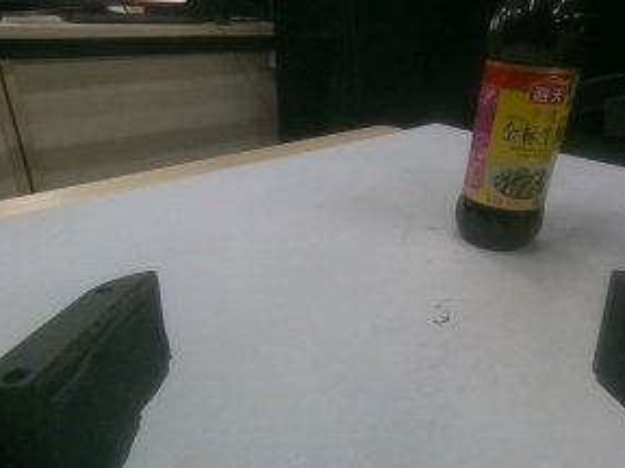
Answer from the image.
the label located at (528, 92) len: 4 in
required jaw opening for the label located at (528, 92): 2 in
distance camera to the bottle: 11 in
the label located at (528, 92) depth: 12 in
